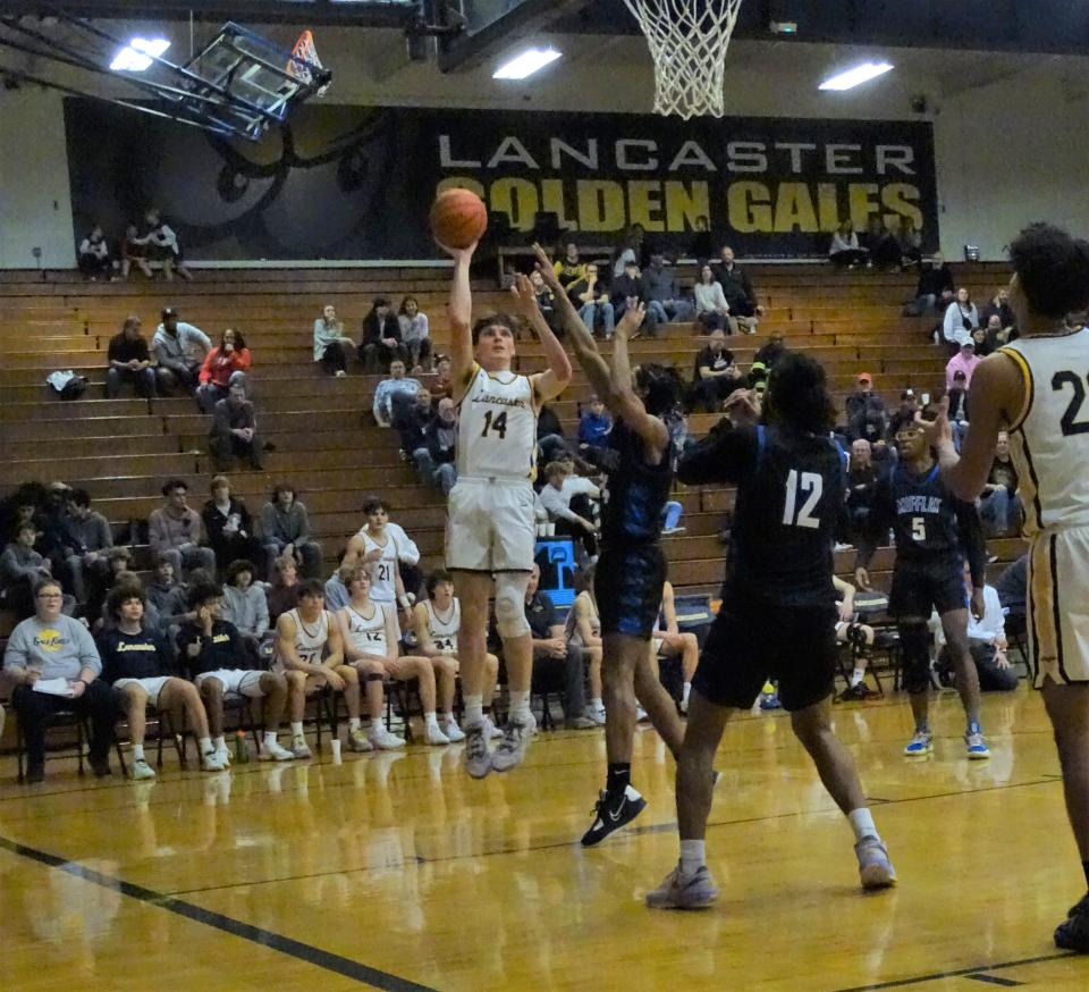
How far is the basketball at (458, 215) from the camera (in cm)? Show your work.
Edge pixels: (458, 187), (458, 250)
Real size ≈ 25.9 cm
Size in the image = 250 - 187 = 63 px
Focal length ≈ 1620 px
Distance = focal length * real size / size in the image = 1620 * 25.9 / 63 = 666.0 cm
